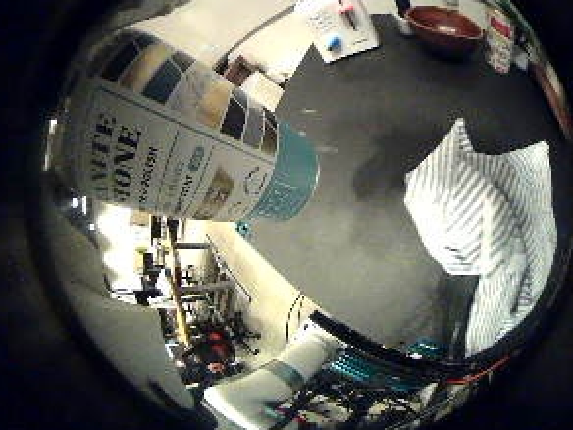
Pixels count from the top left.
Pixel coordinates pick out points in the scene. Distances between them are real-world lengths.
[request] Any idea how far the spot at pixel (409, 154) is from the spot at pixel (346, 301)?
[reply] Straight line: 275mm.
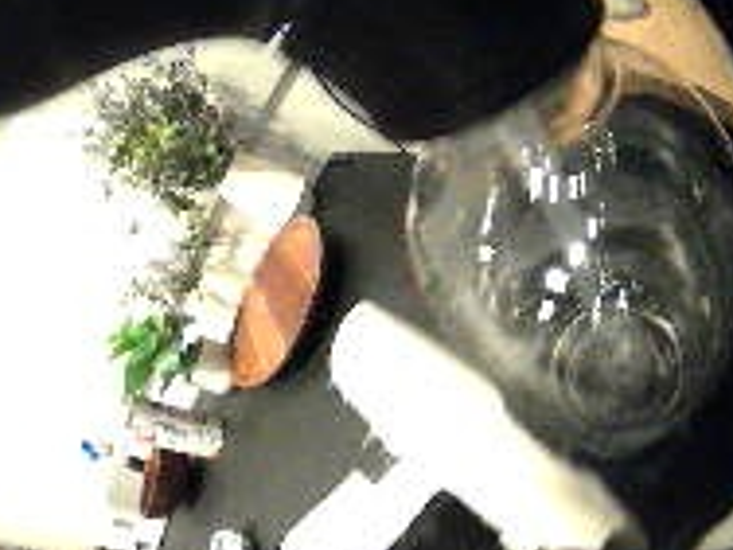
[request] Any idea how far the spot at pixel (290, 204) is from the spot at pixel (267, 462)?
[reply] Straight line: 393mm.
